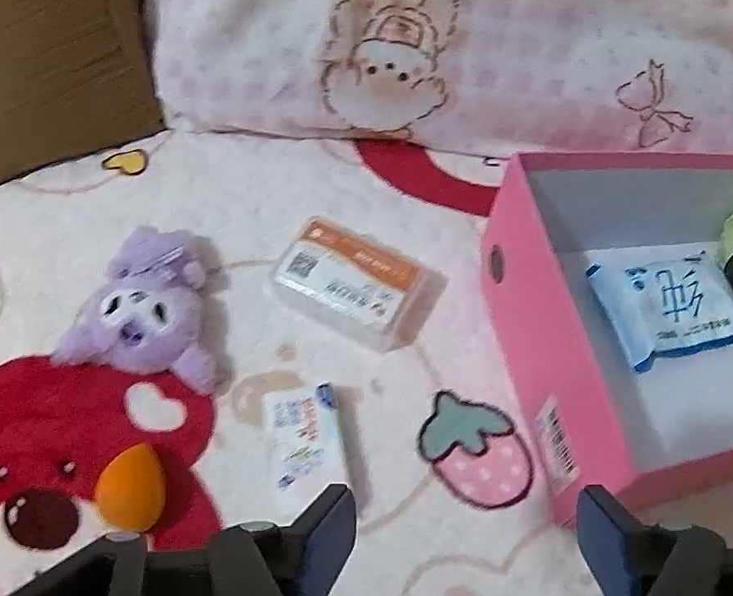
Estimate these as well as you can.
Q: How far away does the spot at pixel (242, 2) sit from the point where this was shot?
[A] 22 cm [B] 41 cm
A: B
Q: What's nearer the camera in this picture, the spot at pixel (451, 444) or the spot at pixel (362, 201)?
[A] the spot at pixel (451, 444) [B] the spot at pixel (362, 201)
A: A
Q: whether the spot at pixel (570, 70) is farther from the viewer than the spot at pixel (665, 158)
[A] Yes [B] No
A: A
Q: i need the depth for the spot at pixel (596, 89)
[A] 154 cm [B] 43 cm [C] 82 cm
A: B
